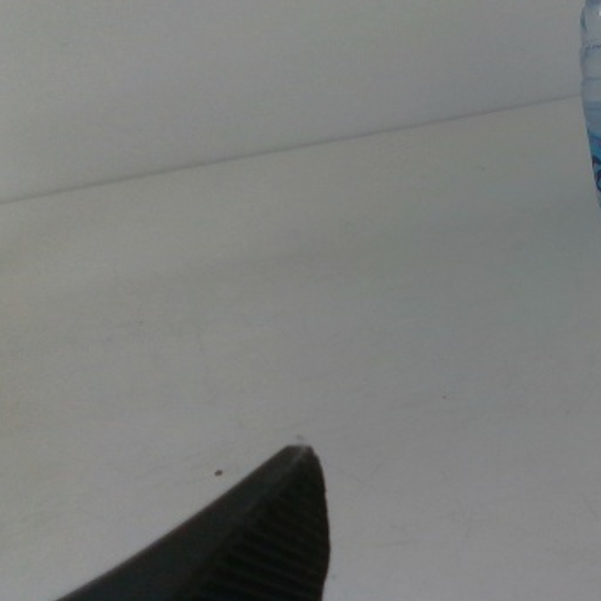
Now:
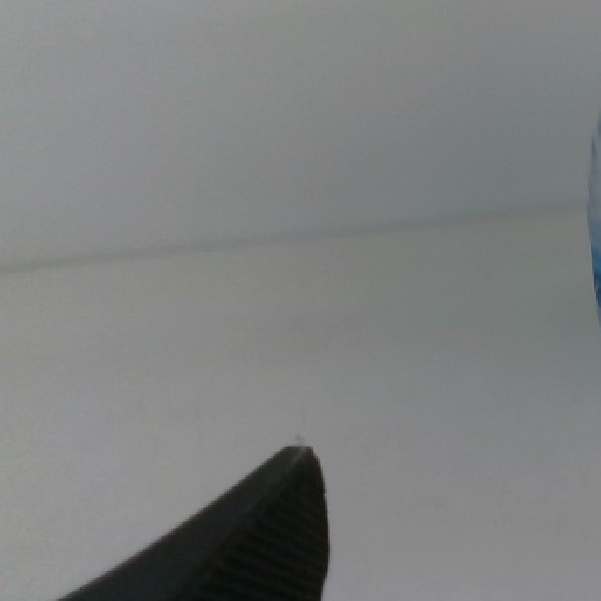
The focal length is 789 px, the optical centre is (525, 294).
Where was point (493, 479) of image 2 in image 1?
[499, 371]
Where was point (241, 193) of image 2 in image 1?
[225, 102]
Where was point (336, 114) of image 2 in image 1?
[313, 9]
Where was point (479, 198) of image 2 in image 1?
[471, 91]
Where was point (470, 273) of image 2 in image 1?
[466, 169]
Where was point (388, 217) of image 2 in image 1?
[379, 118]
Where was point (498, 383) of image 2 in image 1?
[500, 277]
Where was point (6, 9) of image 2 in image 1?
out of view
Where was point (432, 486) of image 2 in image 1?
[438, 382]
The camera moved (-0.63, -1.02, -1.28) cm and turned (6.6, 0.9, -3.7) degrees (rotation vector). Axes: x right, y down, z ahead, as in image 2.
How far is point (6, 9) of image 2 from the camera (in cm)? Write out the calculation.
Match in image 1: out of view, so can't triangulate
Estimated depth ≈ 56.4 cm
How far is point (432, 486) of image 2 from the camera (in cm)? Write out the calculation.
Match in image 1: (438, 382)
Lens distortion: small
With the camera's turn undone = (438, 382) rotated by (-6.6, -0.9, 3.7) degrees = (415, 469)
Shift in x = 415 − 432 = -17 px
Pixels from centre = 415 − 525 = -110 px
Depth = (focal length × move right − pixels from centre × move ahead) ÷ shift = (789 × (-0.63) − (-110) × (-1.28)) ÷ (-17) = (-497.07 − 140.8) ÷ (-17) = -637.87 ÷ (-17) = 37.5 cm
